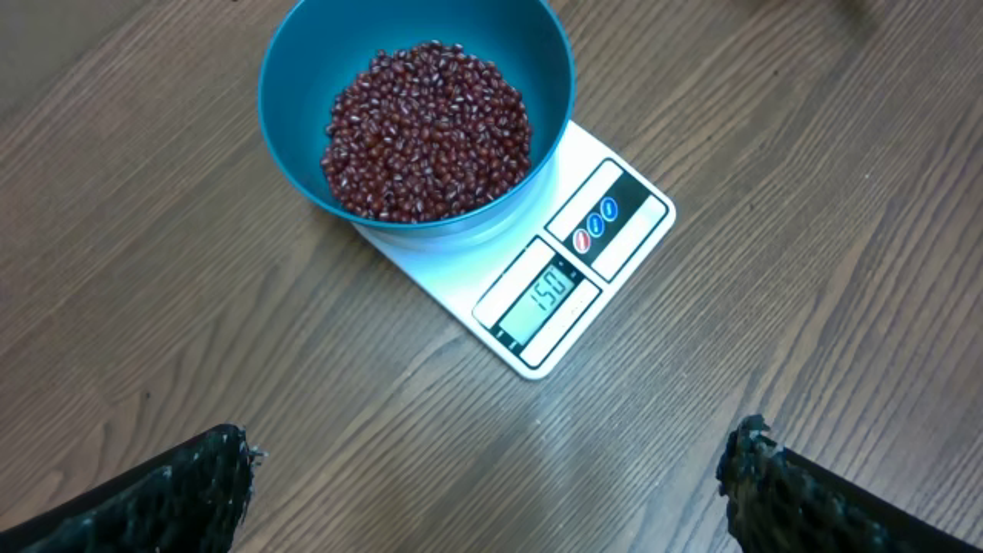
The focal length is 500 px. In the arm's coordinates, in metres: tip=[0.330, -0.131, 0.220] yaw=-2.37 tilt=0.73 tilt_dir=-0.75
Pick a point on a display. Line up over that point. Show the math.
Display: at (550, 289)
Going straight down, the gripper lands at: (506, 430)
Gap right in the image ~ 0.028 m
Gap up in the image ~ 0.086 m
Image right, in the arm's axes = (cos(yaw), sin(yaw)) = (cos(-2.37), sin(-2.37)) = (-0.717, -0.697)
Image up, in the arm's axes = (-sin(yaw), cos(yaw)) = (0.697, -0.717)
Move = gap right * image right + gap up * image up = 0.028 * (-0.717, -0.697) + 0.086 * (0.697, -0.717) = (0.040, -0.081) m
New position = tip + move = (0.330, -0.131) + (0.040, -0.081) = (0.370, -0.212) m
Distance to move = sqrt(0.040**2 + (-0.081)**2) = 0.090 m
Already lined up (within 0.02 m)? 0.090 >= 0.02, so no
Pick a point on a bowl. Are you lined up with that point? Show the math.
Bowl: at (332, 33)
Going straight down, the gripper lands at: (506, 430)
Gap right in the image ~ -0.102 m
Gap up in the image ~ 0.228 m
Image right, in the arm's axes = (cos(yaw), sin(yaw)) = (cos(-2.37), sin(-2.37)) = (-0.717, -0.697)
Image up, in the arm's axes = (-sin(yaw), cos(yaw)) = (0.697, -0.717)
Move = gap right * image right + gap up * image up = -0.102 * (-0.717, -0.697) + 0.228 * (0.697, -0.717) = (0.232, -0.092) m
New position = tip + move = (0.330, -0.131) + (0.232, -0.092) = (0.562, -0.223) m
Distance to move = sqrt(0.232**2 + (-0.092)**2) = 0.250 m
Lined up (within 0.02 m)? 0.250 >= 0.02, so no
